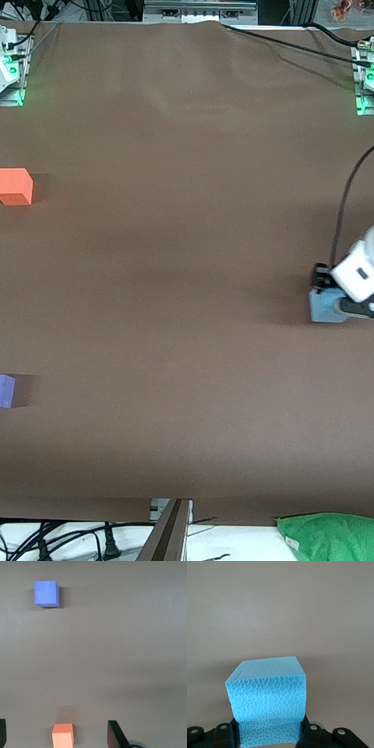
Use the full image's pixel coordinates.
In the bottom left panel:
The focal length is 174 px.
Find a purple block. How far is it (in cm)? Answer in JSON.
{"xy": [46, 593], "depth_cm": 47.5}
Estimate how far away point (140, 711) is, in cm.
57.3
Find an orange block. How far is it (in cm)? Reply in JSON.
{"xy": [63, 736], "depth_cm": 54.1}
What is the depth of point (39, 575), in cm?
52.4
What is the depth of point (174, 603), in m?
0.513
